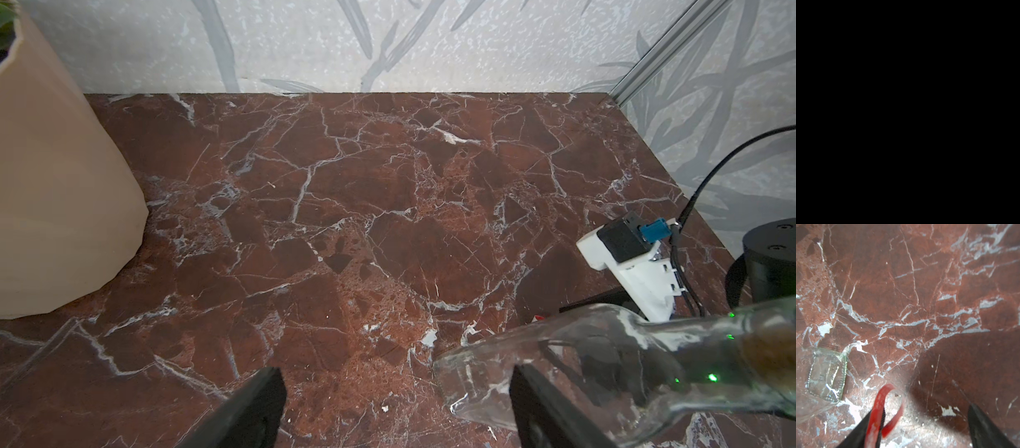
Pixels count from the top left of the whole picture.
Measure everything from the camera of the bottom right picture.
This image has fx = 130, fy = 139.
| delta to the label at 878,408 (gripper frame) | Left: 3.2 cm, then up: 0.9 cm, then back: 0.6 cm |
